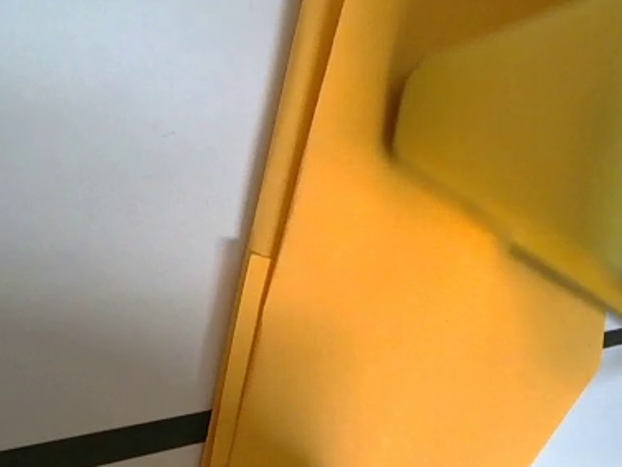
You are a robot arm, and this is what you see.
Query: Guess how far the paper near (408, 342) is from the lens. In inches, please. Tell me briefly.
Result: About 4.1in from the camera.
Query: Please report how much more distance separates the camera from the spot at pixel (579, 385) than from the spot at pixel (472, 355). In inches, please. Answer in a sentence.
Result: It's 0.9in deeper.
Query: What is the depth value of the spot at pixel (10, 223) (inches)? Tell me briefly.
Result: Estimated at 2.7in.
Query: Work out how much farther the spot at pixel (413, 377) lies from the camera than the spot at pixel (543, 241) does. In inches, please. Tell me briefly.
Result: Roughly 0.8in farther from the camera.
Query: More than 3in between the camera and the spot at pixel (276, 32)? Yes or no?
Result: yes
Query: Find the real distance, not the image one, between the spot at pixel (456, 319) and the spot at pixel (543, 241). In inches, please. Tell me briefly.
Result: Straight line: 1.2in.
